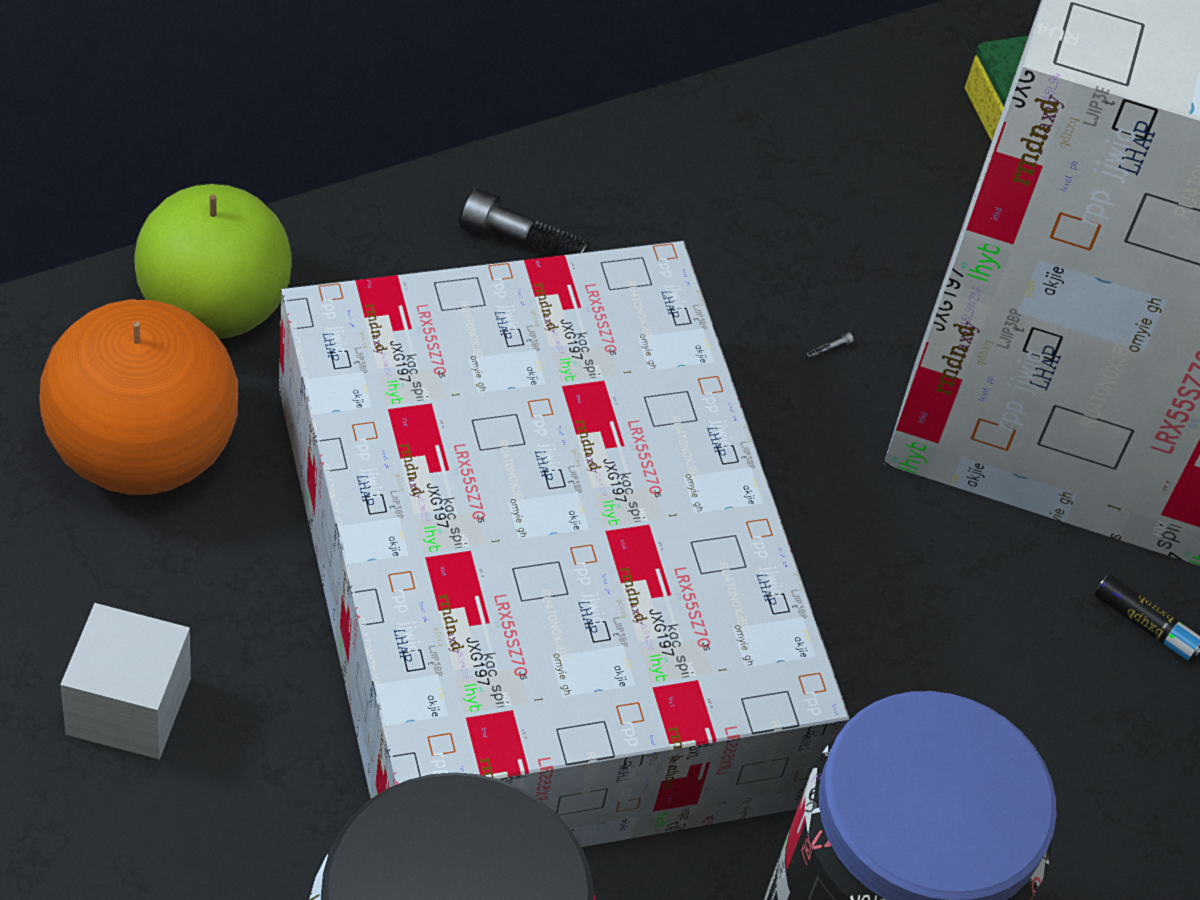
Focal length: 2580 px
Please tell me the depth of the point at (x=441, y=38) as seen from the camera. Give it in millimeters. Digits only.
1454
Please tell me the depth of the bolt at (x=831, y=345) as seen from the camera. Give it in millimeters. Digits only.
1061
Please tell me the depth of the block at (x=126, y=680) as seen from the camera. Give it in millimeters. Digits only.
896
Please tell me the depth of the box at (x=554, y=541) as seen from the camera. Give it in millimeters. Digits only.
915
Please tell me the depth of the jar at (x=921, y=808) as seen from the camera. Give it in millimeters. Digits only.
814
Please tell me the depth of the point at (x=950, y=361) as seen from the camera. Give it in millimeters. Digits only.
973
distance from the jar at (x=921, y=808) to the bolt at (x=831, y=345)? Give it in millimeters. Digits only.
292
